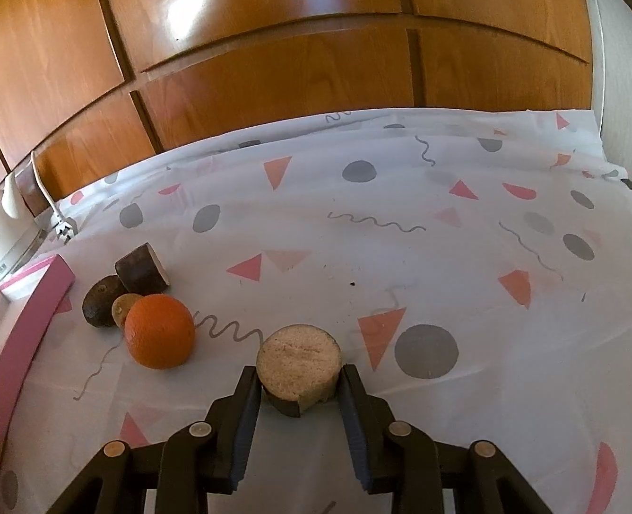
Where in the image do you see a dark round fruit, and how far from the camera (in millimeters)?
[100,299], 153 millimeters

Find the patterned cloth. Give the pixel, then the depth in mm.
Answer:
(400, 212), 203 mm

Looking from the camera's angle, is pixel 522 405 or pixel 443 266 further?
pixel 443 266

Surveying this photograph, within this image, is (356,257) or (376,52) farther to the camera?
(376,52)

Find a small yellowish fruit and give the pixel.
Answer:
[125, 308]

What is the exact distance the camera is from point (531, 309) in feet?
0.41

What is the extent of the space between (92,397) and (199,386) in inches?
2.97

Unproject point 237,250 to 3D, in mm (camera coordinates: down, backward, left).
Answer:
(-5, -199, 55)

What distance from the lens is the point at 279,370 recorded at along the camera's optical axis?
102mm

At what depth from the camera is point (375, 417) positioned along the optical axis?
0.255 ft

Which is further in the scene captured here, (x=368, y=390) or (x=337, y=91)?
(x=337, y=91)

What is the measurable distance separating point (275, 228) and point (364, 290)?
87 millimetres

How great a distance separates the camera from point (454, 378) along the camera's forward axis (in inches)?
4.20

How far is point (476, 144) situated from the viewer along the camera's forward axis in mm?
228

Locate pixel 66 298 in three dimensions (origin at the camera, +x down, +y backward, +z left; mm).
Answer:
(29, -193, 229)

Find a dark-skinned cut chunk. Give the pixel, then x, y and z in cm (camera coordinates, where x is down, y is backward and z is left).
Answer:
(297, 369), at (4.2, -10.3, 0.7)

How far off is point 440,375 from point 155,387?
13.9cm

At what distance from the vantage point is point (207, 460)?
5.9 centimetres

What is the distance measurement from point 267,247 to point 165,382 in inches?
4.29

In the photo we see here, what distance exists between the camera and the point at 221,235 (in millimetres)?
216

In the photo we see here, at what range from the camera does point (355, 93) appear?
34.5cm
